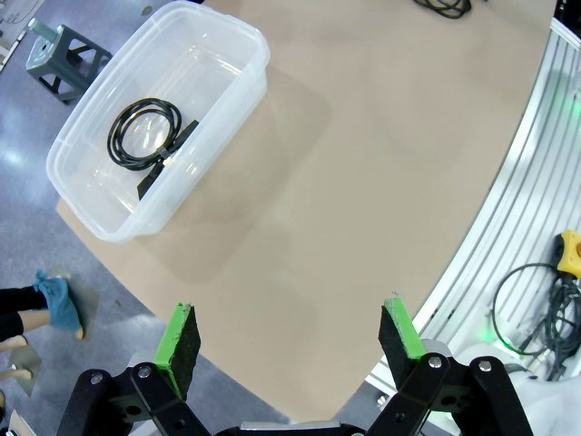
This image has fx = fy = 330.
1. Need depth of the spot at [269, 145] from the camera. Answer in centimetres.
Approximately 46.9 centimetres.
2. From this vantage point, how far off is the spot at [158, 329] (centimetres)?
Approximately 138.9 centimetres.
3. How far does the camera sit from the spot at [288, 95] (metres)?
Approximately 0.474 metres.
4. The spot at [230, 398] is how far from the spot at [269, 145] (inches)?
Approximately 48.7 inches.
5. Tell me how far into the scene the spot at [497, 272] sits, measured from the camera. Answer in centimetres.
Approximately 54.0 centimetres.
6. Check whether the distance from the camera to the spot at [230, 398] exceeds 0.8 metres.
Yes.
